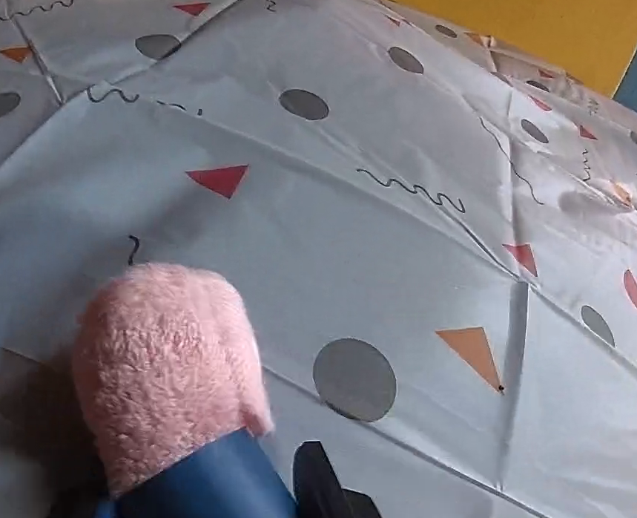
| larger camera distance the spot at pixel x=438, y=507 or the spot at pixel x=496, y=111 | the spot at pixel x=496, y=111 |
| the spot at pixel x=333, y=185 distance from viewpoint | 215 mm |
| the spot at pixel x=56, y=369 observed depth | 119 mm |
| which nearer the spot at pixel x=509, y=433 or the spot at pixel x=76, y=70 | the spot at pixel x=509, y=433 |
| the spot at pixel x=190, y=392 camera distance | 92 mm |
